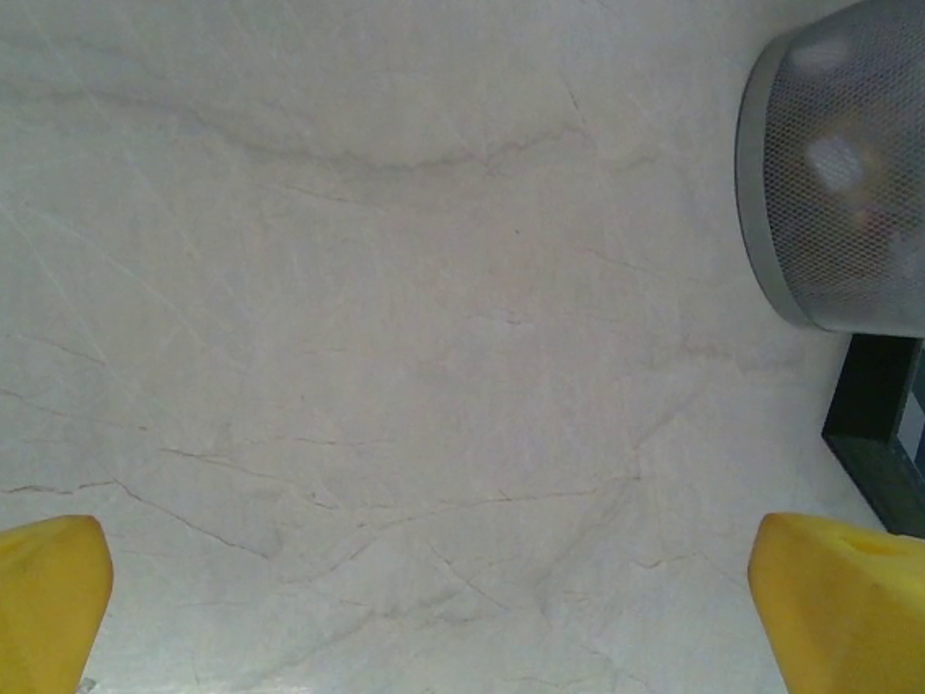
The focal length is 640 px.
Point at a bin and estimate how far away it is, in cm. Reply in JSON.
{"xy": [865, 160], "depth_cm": 34.1}
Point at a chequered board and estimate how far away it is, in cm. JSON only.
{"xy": [911, 432], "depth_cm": 47.0}
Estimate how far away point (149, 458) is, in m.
0.200
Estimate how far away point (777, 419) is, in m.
0.435
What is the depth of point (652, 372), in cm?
35.1
